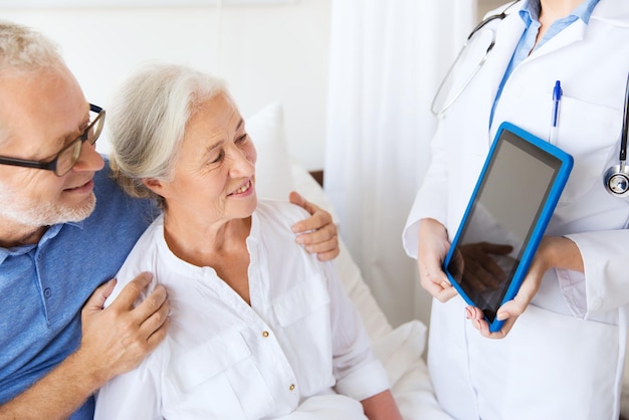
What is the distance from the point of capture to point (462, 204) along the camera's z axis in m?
1.26

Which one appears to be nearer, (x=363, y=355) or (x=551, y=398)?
(x=551, y=398)

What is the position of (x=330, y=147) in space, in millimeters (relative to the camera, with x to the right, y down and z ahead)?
(49, -196, 1966)

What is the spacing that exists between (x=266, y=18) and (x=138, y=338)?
1.13m

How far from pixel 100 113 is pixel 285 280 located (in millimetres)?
496

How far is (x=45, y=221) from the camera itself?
110 cm

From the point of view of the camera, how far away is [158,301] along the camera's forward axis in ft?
3.84

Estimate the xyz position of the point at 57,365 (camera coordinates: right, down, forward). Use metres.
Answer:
(-0.49, 0.29, 1.19)

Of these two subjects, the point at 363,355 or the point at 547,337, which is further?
the point at 363,355

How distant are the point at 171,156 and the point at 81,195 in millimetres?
173

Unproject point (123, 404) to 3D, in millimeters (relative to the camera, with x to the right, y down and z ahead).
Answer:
(-350, 355, 1151)

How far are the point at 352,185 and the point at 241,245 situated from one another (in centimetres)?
70

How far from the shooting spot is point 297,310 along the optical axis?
1.31 meters

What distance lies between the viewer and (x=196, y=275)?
1241 mm

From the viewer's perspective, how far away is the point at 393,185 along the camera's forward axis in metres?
1.98

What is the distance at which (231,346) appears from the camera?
1229 mm

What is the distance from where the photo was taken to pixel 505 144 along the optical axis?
110 centimetres

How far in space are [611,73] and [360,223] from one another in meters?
1.11

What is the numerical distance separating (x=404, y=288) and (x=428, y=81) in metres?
0.71

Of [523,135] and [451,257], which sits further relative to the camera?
[451,257]

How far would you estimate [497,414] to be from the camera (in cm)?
123
